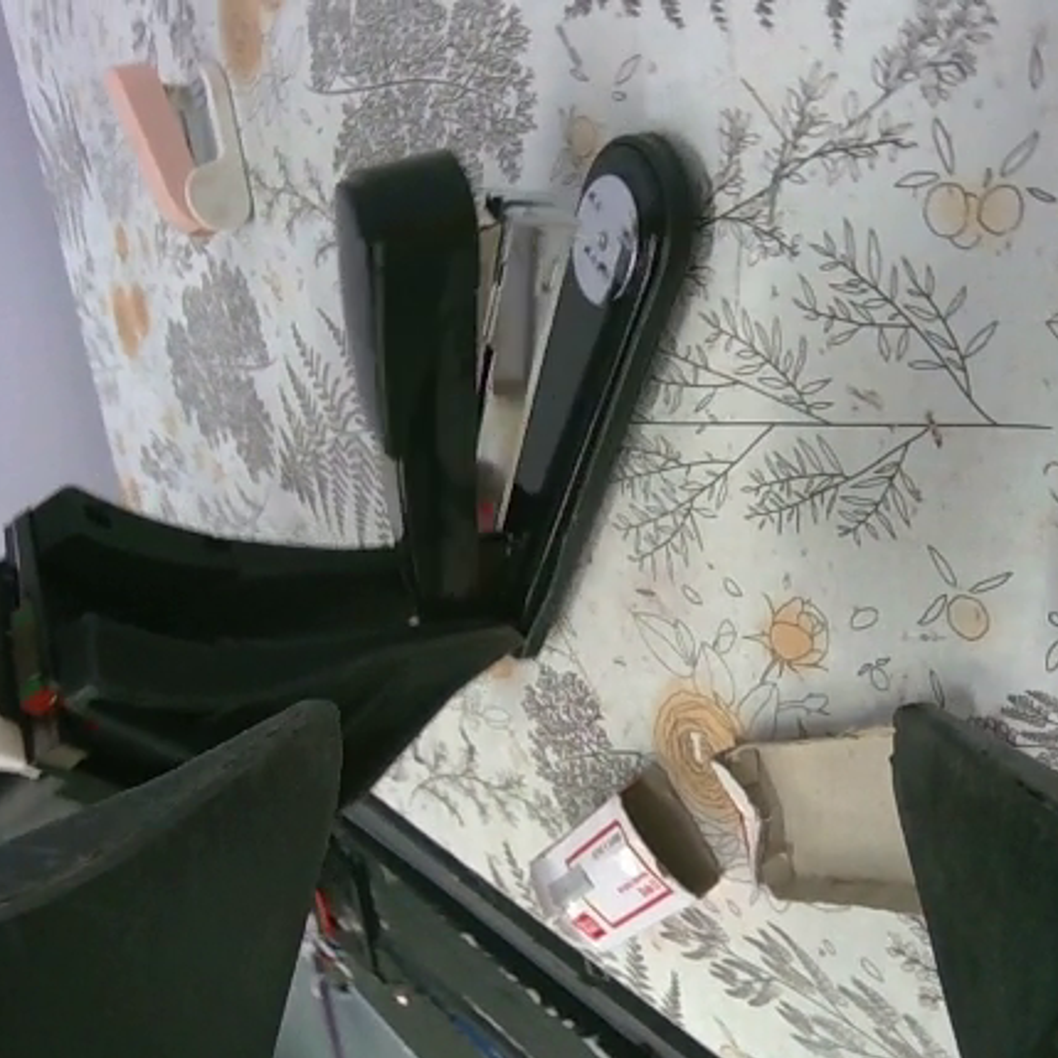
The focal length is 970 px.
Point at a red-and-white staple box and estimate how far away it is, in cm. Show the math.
Position in the image: (607, 874)
Endpoints: (585, 819), (662, 922)
Apparent size = √((662 - 585)² + (922 - 819)²) = 129 px
Actual size ≈ 3.8 cm
Distance = focal length · actual size / apparent size = 970 · 3.8 / 129 = 28.6 cm
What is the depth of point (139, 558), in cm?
24.8
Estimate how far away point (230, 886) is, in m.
0.11
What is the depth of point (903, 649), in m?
0.21
